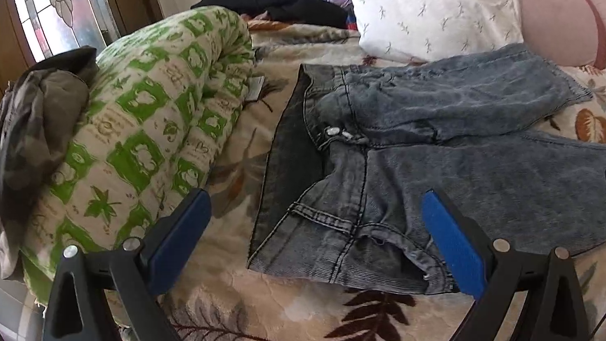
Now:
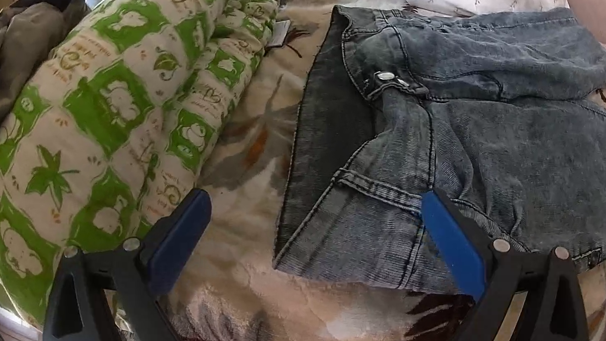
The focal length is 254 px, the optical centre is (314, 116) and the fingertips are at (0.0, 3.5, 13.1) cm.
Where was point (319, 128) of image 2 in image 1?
[281, 172]
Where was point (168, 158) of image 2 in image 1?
[172, 194]
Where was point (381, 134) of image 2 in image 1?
[327, 176]
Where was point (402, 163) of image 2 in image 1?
[338, 198]
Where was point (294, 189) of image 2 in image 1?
[262, 216]
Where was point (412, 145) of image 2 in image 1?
[347, 185]
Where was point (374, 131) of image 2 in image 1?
[323, 174]
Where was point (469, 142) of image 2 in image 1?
[397, 180]
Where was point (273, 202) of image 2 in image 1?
[248, 226]
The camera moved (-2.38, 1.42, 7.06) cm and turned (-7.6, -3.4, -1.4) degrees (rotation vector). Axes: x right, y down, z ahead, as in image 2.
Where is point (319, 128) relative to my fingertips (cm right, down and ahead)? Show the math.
In image 1: (281, 172)
Lens distortion: small
With the camera's turn undone = (281, 172) rotated by (7.6, 3.4, 1.4) degrees = (296, 137)
Shift in x = 296 − 319 = -23 px
Pixels from centre = 296 − 314 = -18 px
Depth = (focal length × move right − pixels from centre × move ahead) ÷ shift = (254 × (-2.38) − (-18) × 7.06) ÷ (-23) = (-604.52 − (-127.08)) ÷ (-23) = -477.44 ÷ (-23) = 20.8 cm
Right of the camera = (x − centre x) × depth ÷ focal length = (319 − 314) × 20.8 ÷ 254 = 0.4 cm
Down from the camera = (y − centre y) × depth ÷ focal length = (128 − 116) × 20.8 ÷ 254 = 1.0 cm
Offset = (right, down, depth) − fingertips = (0.4, 1.0, 20.8) − (0.0, 3.5, 13.1) = (0.4, -2.5, 7.7) cm
Between the fingers? no
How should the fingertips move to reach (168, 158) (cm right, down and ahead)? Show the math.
In image 1: (172, 194)
Lens distortion: too large to triangulate
Estimated depth ≈ 15.3 cm
Right of the camera ≈ -10.1 cm
Down from the camera ≈ 2.9 cm
Offset = (right, down, depth) − fingertips = (-10.1, 2.9, 15.3) − (0.0, 3.5, 13.1) = (-10.1, -0.6, 2.2) cm
Between the fingers? no
